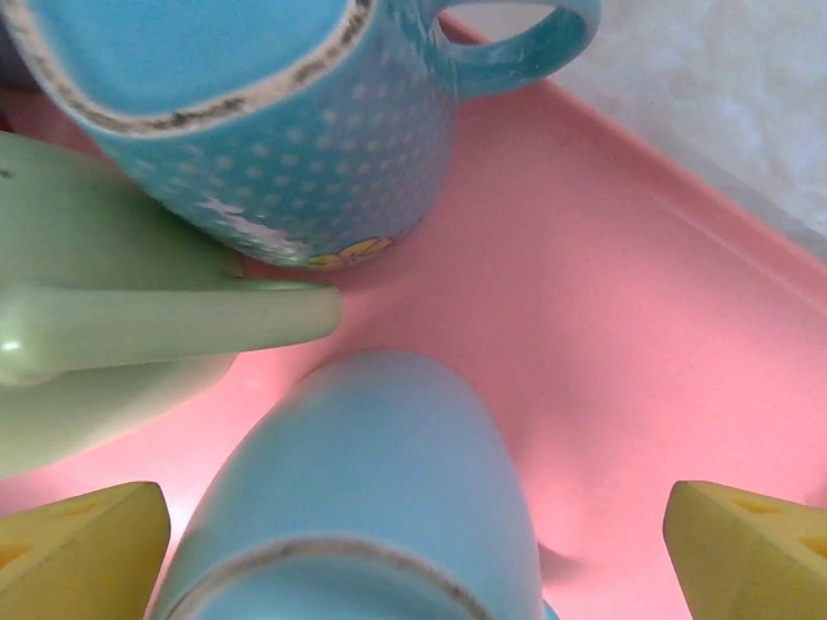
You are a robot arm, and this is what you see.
To pan the camera from the light blue mug seen at (286, 123) toward the pale green mug seen at (127, 310), which way should it not turn, left or right?
right
To measure how far the pale green mug seen at (127, 310) is from the gripper, holding the tape's zero end at the pale green mug seen at (127, 310), which way would the tape run as seen from the camera, right or left?
right
To find the pink tray seen at (636, 328) in a copy of this photo flipped top-to-bottom, should you look on the left or right?
right
